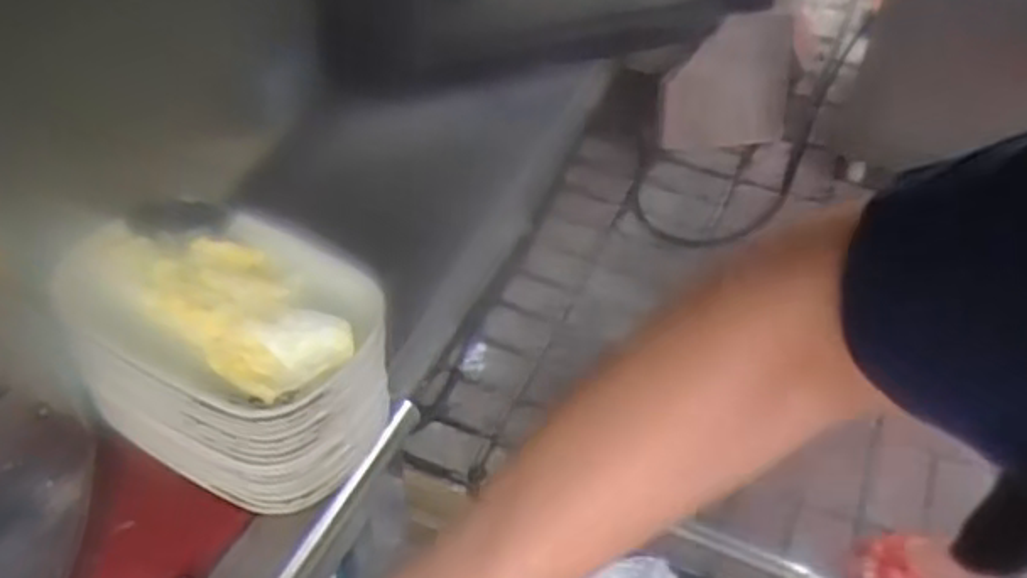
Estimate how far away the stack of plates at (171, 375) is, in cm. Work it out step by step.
Edge pixels: (53, 300), (385, 302)
Actual size ≈ 19.9 cm
Apparent size = √((385 − 53)² + (302 − 300)²) = 332 px
Focal length ≈ 990 px
Depth = focal length × actual size ÷ apparent size = 990 × 19.9 ÷ 332 = 59.3 cm
